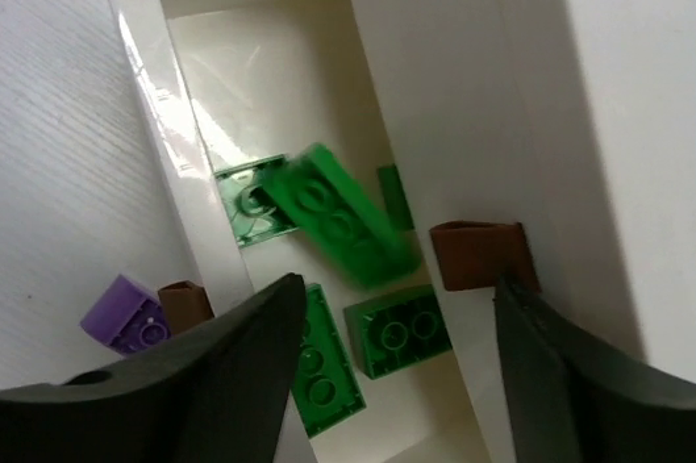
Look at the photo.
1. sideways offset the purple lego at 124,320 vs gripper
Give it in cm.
left: 14.7 cm
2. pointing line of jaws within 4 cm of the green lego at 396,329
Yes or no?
no
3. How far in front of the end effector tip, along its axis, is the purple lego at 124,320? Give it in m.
0.047 m
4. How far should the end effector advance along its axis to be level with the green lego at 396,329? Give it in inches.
1.4 in
